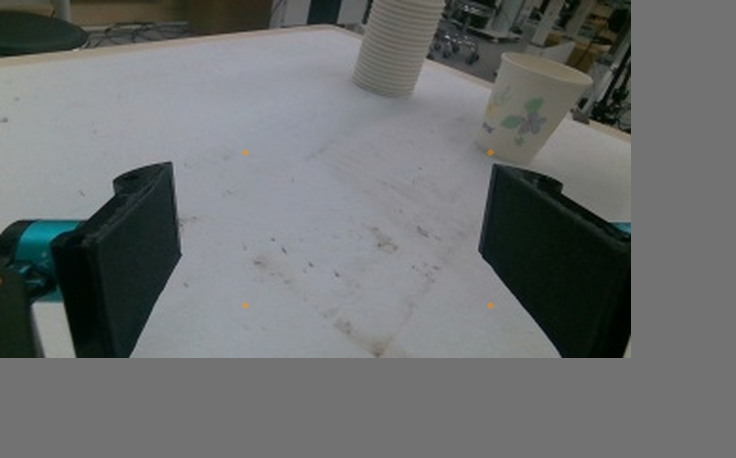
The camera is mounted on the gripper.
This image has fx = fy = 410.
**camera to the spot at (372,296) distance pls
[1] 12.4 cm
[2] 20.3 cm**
[2] 20.3 cm

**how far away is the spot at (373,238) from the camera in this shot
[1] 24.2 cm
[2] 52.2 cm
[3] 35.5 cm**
[1] 24.2 cm

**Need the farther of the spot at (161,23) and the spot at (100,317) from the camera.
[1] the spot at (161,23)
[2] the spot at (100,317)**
[1] the spot at (161,23)

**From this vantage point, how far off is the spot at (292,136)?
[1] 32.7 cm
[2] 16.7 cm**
[1] 32.7 cm

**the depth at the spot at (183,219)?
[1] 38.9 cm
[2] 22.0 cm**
[2] 22.0 cm

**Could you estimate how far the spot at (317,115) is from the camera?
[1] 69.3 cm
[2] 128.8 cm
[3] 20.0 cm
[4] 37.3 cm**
[4] 37.3 cm

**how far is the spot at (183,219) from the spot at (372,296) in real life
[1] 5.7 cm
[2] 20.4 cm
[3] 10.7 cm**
[3] 10.7 cm

